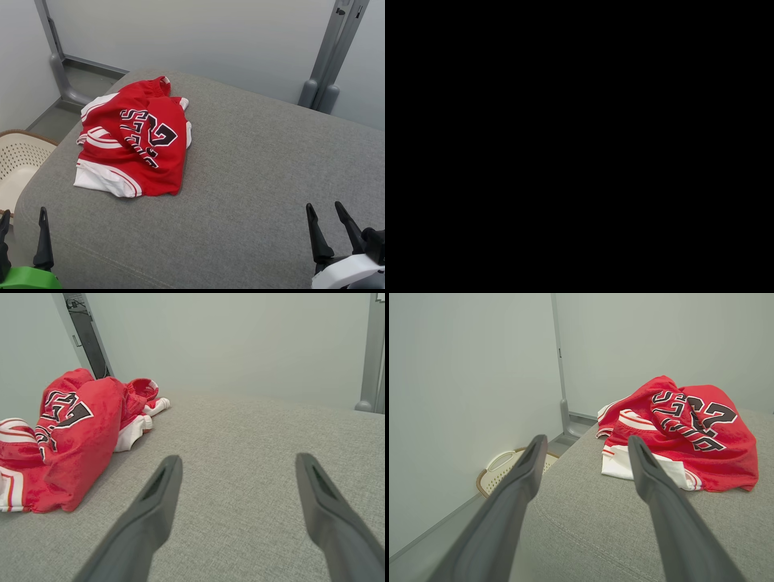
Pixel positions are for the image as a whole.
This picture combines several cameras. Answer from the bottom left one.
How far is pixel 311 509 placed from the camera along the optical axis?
83mm

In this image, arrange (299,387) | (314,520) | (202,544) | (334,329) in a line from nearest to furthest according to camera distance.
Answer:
(314,520) → (202,544) → (334,329) → (299,387)

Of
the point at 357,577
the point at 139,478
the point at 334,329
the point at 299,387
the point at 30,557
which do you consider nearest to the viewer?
the point at 357,577

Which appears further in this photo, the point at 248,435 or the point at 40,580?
the point at 248,435

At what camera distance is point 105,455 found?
356 millimetres

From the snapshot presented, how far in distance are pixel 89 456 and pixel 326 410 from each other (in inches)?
13.17

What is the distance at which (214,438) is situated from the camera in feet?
1.25

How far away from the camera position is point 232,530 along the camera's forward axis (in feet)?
0.80

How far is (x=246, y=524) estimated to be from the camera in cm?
24.4

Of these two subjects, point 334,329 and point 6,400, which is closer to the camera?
point 334,329

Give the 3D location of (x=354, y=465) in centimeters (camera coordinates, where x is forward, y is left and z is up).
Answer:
(27.2, -16.7, -2.9)

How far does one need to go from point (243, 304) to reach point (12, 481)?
0.64 m

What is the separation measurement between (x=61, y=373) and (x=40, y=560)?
736 millimetres

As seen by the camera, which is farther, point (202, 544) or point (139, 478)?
point (139, 478)

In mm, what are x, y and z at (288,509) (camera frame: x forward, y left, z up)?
(244, -86, -65)

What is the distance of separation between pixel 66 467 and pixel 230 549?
0.20m

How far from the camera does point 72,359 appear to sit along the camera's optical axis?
91.6 centimetres

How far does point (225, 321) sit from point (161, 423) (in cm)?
46.4

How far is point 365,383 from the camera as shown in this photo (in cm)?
62.7

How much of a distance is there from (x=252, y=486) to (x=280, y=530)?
0.06m

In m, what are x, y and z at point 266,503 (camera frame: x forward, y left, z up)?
(0.257, -0.069, -0.062)

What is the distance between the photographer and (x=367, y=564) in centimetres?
6.0

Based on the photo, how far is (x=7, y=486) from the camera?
1.165ft
